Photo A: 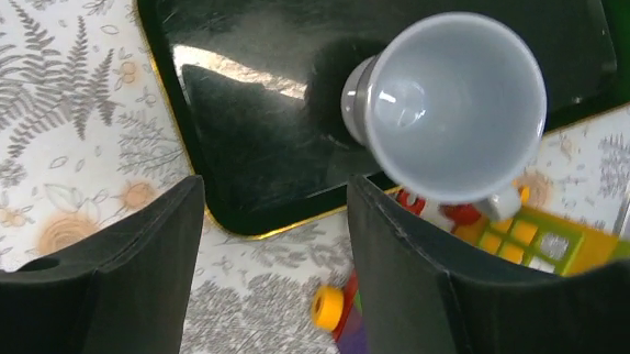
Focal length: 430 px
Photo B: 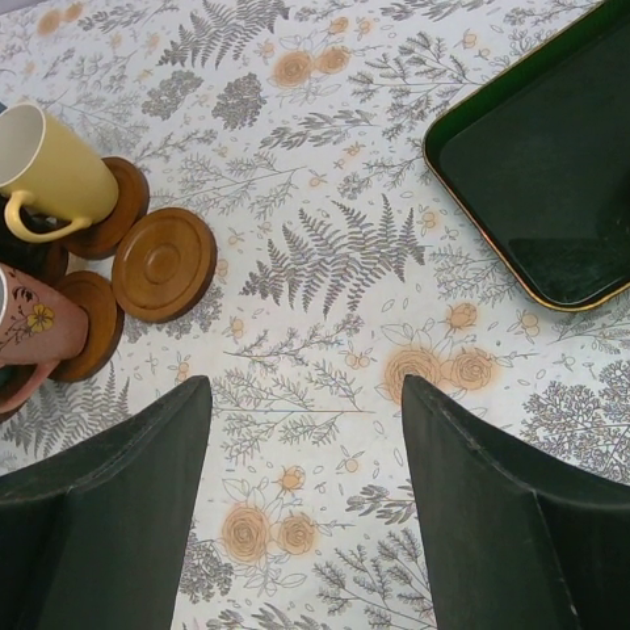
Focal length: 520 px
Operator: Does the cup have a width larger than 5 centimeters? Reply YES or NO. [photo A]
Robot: YES
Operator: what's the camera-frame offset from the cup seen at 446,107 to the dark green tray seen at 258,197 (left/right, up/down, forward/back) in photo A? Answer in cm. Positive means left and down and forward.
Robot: 10.2, 5.7, 5.9
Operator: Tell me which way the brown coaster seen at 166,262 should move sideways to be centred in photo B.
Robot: right
